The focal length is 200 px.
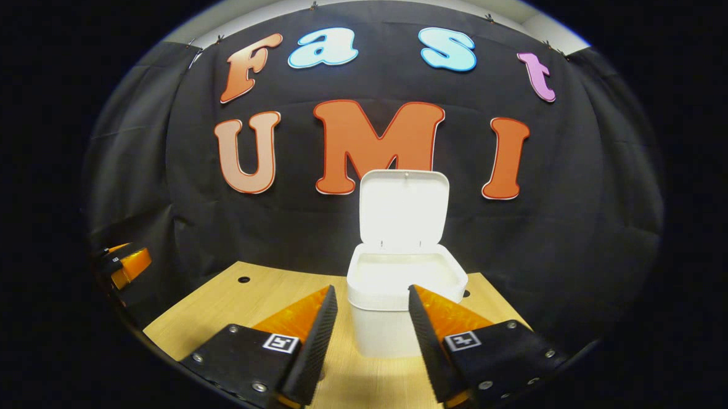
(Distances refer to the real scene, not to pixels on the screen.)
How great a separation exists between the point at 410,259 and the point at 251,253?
59.4 cm

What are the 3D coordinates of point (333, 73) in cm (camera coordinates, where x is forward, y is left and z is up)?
(43.6, 8.7, 41.6)

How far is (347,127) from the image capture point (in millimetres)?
480

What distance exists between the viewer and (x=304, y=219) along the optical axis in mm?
593

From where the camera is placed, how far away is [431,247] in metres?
0.396

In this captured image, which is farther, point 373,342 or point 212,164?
point 212,164

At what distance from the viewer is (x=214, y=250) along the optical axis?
601mm

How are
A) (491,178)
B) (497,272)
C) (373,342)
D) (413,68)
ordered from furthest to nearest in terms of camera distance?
(497,272) → (491,178) → (413,68) → (373,342)

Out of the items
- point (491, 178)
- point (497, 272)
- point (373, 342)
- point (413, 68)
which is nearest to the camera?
point (373, 342)

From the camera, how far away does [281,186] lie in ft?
1.844

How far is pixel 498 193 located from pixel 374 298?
0.506 meters

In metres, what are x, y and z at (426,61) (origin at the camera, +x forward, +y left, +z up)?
(0.399, -0.174, 0.460)

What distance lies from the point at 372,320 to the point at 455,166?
0.467m

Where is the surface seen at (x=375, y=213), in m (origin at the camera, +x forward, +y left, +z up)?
(0.411, -0.024, -0.021)

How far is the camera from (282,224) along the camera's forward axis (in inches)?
23.91

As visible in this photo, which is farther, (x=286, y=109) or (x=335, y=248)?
(x=335, y=248)

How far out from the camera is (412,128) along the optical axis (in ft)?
1.536

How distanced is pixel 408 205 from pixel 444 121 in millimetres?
287

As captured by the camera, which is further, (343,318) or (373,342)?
(343,318)

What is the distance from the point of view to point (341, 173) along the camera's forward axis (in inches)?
20.74

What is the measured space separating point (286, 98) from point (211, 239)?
25.10 inches

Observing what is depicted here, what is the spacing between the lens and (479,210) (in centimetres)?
52.9

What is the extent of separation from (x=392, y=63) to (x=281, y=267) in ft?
2.810
